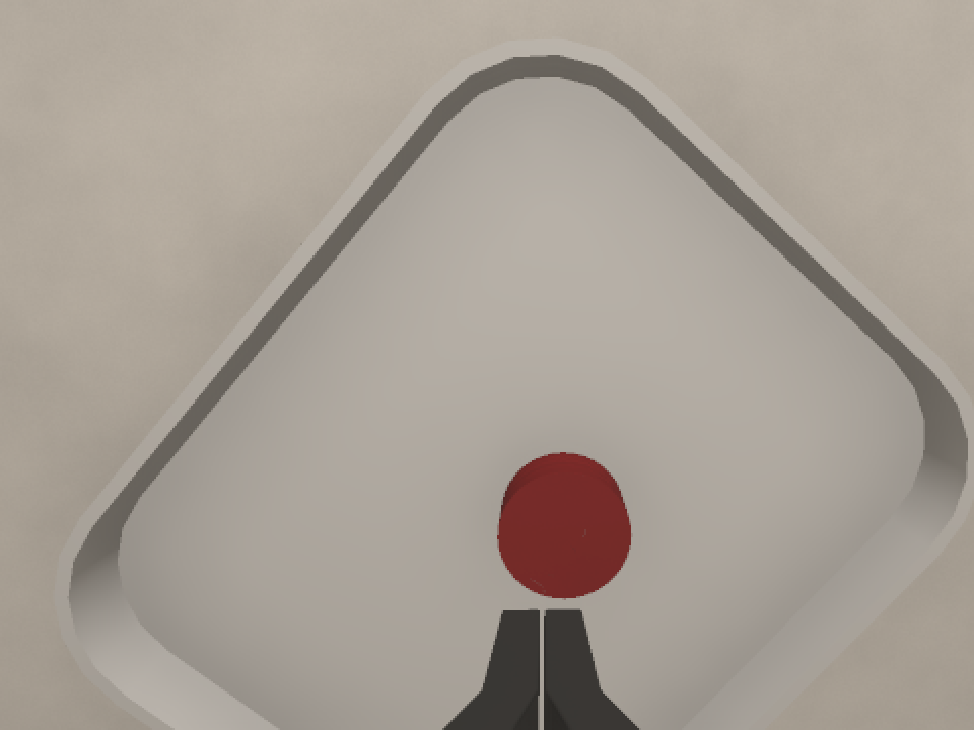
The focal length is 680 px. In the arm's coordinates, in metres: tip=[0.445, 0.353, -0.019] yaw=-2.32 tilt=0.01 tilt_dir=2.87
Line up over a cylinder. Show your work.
Cylinder: pixel (563, 526)
Where the gripper would land: (542, 535)
Gap right in the picture ≈ 0.006 m
Gap up in the picture ≈ 0.003 m
Picture right, in the arm's axes = (cos(yaw), sin(yaw)) = (cos(-2.32), sin(-2.32)) = (-0.681, -0.732)
Picture up, in the arm's axes = (-sin(yaw), cos(yaw)) = (0.732, -0.681)
Move = gap right × picture right + gap up × picture up = 0.006 × (-0.681, -0.732) + 0.003 × (0.732, -0.681) = (-0.002, -0.006) m
New position = tip + move = (0.445, 0.353) + (-0.002, -0.006) = (0.443, 0.347) m
Length of the move = √((-0.002)² + (-0.006)²) = 0.006 m
Lined up before moving (within 0.02 m)? 0.006 < 0.02, so yes
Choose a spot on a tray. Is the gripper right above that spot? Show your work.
Tray: pixel (490, 359)
Where the gripper would land: (542, 535)
Gap right in the picture ≈ -0.017 m
Gap up in the picture ≈ 0.051 m
Picture right, in the arm's axes = (cos(yaw), sin(yaw)) = (cos(-2.32), sin(-2.32)) = (-0.681, -0.732)
Picture up, in the arm's axes = (-sin(yaw), cos(yaw)) = (0.732, -0.681)
Move = gap right × picture right + gap up × picture up = -0.017 × (-0.681, -0.732) + 0.051 × (0.732, -0.681) = (0.049, -0.022) m
New position = tip + move = (0.445, 0.353) + (0.049, -0.022) = (0.494, 0.331) m
Length of the move = √(0.049² + (-0.022)²) = 0.054 m
Lined up (within 0.02 m)? 0.054 ≥ 0.02, so no
